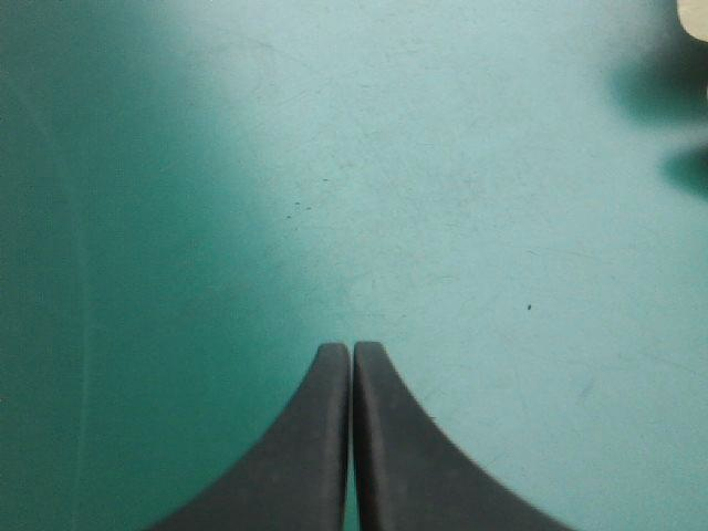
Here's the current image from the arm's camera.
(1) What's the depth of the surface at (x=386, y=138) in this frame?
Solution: 17in
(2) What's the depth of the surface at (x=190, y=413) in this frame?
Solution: 14in
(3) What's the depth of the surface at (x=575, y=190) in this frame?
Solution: 16in
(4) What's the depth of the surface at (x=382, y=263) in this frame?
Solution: 15in
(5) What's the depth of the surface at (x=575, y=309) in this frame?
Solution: 14in
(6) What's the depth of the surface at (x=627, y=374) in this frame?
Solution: 13in
